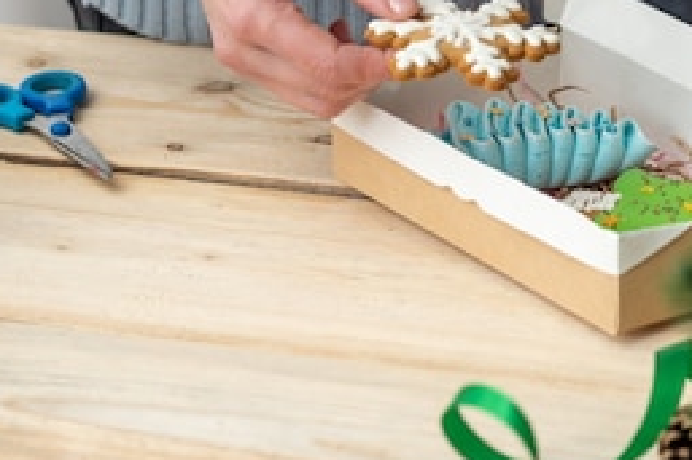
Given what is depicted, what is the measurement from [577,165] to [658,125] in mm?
98

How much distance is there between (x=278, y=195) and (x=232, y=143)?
0.27 ft

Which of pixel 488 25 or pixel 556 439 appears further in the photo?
pixel 488 25

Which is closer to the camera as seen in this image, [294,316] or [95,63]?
[294,316]

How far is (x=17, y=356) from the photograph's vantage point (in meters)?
1.04

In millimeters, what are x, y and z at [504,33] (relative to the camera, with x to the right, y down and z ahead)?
(91, -113, 1214)

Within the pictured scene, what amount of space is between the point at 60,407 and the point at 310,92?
0.34m

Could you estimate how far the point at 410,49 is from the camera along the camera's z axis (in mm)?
1191

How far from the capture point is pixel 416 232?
119cm

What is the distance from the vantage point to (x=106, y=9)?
1.66 m

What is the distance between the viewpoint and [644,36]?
1.32 m

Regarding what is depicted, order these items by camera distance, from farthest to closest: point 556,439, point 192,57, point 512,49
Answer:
point 192,57, point 512,49, point 556,439

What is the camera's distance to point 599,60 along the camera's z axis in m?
1.34

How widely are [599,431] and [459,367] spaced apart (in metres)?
0.09

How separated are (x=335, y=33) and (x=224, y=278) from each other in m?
0.24

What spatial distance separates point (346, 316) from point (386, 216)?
0.43 feet

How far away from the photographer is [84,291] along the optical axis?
111 cm

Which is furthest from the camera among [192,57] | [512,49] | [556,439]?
[192,57]

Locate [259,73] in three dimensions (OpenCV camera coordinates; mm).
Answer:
(-53, -96, 1291)

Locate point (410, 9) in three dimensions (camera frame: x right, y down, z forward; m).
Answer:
(0.04, -0.13, 1.24)

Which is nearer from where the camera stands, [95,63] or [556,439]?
[556,439]

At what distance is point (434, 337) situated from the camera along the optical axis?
1.07 meters

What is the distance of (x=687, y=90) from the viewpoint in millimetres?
1288
